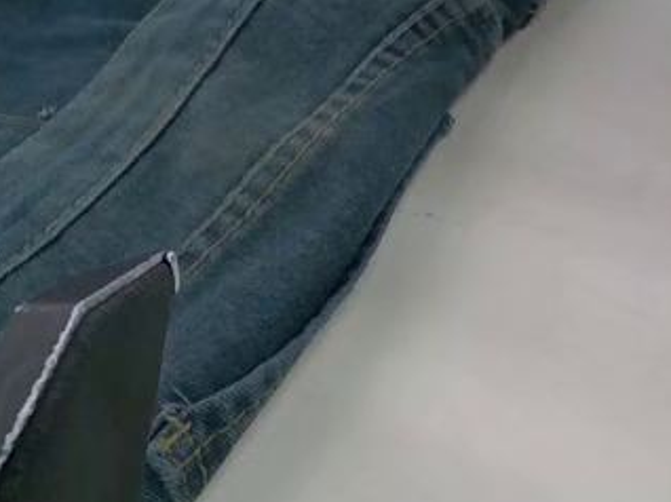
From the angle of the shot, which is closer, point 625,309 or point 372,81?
point 625,309

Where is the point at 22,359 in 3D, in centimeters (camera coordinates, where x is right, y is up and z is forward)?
(-2.7, -0.9, 7.3)

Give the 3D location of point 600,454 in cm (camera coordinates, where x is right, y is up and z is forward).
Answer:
(6.1, -4.7, 18.9)

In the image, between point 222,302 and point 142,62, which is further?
point 142,62

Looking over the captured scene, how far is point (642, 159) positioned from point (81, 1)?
0.700 ft

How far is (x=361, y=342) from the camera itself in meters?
0.22

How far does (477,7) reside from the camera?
285 millimetres

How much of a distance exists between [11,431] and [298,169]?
178mm

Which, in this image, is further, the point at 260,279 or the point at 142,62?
the point at 142,62

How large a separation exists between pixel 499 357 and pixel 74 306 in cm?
14.8

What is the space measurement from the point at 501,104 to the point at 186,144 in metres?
0.10

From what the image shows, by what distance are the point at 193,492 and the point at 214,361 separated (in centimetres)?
3.2

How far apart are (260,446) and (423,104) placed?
11.7 centimetres

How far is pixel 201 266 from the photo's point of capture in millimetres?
224

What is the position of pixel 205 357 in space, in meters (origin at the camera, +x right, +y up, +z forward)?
(-0.032, -0.026, 0.208)

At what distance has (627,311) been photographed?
21.5 cm

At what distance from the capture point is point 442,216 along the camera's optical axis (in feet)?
0.81

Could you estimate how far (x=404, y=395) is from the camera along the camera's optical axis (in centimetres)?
20.6

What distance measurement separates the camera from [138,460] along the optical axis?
0.09m

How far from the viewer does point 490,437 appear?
0.20m

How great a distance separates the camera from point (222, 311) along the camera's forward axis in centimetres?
21.8
